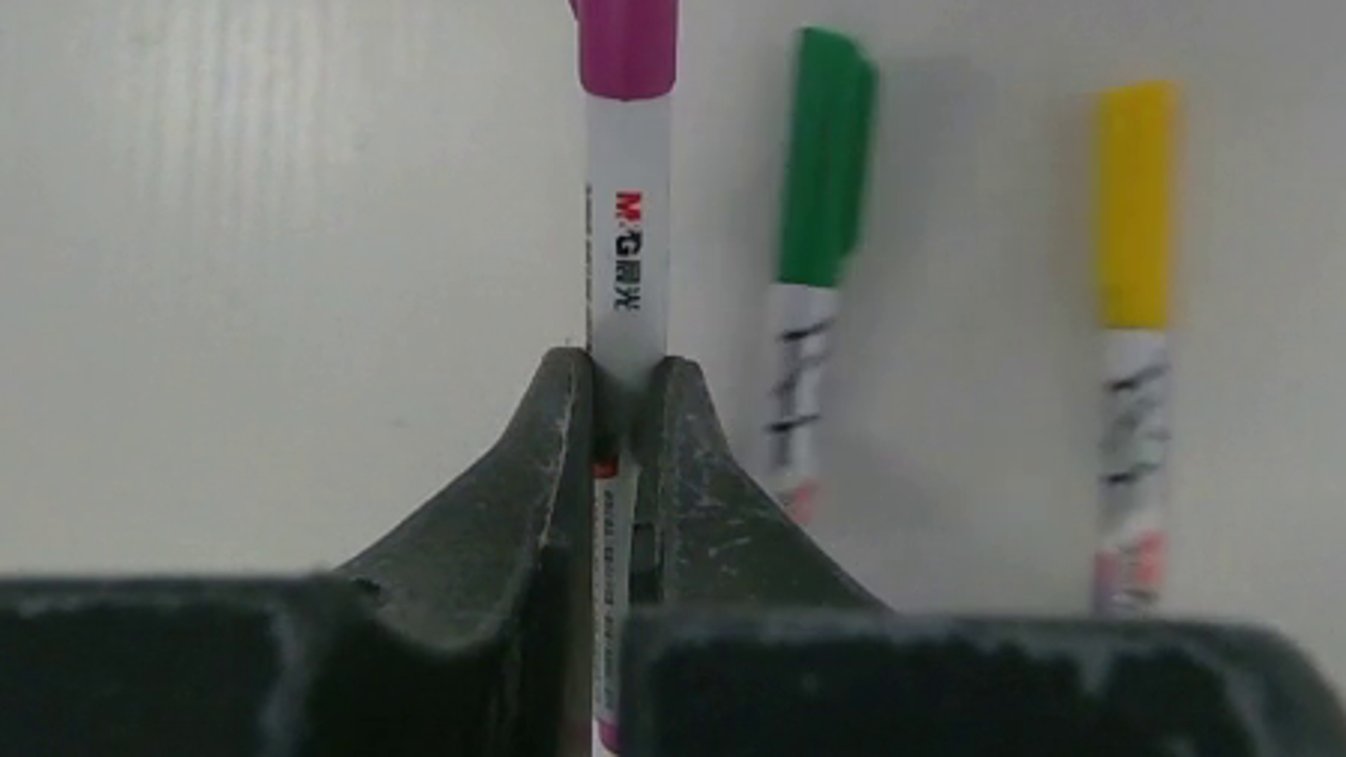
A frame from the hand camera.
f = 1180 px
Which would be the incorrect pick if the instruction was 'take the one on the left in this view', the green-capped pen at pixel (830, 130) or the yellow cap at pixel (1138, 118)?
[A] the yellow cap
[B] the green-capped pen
[A]
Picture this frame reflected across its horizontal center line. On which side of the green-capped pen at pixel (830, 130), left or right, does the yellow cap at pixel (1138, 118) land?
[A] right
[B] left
[A]
